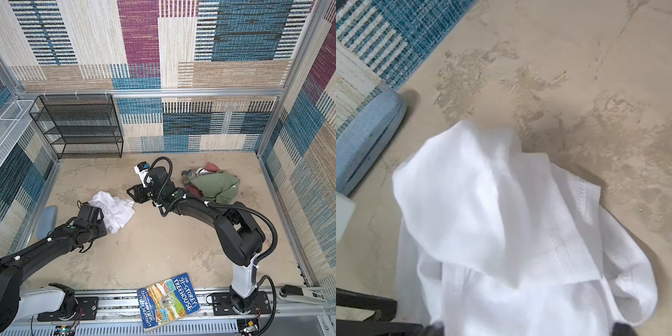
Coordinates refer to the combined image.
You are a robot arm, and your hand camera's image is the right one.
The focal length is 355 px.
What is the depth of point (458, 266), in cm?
23.2
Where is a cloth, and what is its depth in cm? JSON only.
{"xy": [508, 271], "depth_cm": 21.2}
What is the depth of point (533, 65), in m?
0.405
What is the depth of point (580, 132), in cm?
32.9
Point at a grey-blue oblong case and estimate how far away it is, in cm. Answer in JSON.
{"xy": [366, 140], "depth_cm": 43.2}
